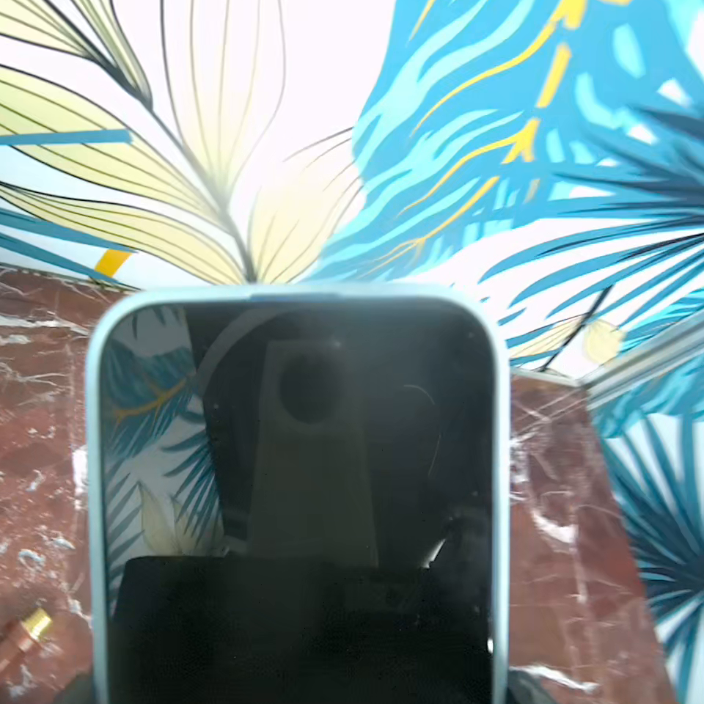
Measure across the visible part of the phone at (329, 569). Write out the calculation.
Actual size ~ 7.8 cm
Edge pixels: (92, 569), (507, 569)
Size in the image = 507 - 92 = 415 px
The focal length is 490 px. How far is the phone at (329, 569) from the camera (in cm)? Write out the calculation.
Distance from the camera = focal length * actual size / size in the image = 490 * 7.8 / 415 = 9.2 cm
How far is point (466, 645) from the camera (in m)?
0.094
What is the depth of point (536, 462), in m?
0.607
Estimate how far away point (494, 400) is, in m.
0.087
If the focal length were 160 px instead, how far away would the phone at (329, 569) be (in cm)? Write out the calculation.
Distance from the camera = focal length * actual size / size in the image = 160 * 7.8 / 415 = 3.0 cm
